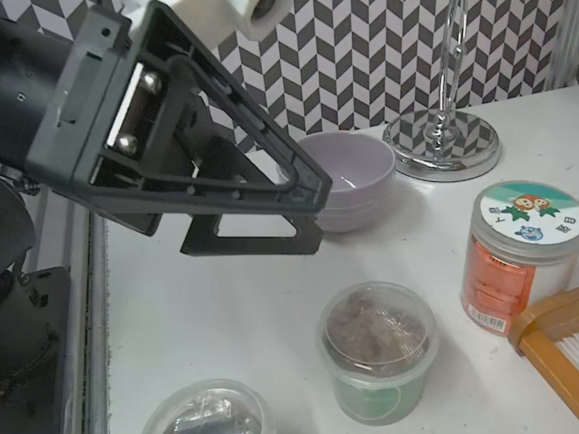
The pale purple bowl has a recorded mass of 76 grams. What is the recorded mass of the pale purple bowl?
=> 76 grams
In this picture, how far from the camera is the point at 376,354?
=> About 271 mm.
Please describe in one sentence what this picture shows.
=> A dark gripper extends over a white surface holding a pale purple bowl, several lidded containers and a shiny metal stand, with a black, white and grey chevron pattern behind them.
What depth does the camera see the spot at pixel 565,270 at?
=> I'd say 309 mm.
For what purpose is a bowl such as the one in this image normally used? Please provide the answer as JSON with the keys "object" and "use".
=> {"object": "bowl", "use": "holding or serving food"}
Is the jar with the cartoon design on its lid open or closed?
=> The jar is closed.
